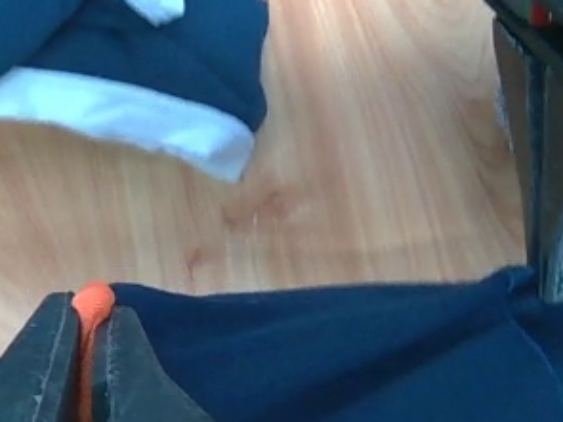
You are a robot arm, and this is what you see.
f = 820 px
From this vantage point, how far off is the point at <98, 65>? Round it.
27 cm

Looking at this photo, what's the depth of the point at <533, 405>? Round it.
24 cm

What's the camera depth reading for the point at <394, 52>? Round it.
34 cm

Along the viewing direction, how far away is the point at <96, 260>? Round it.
28 cm

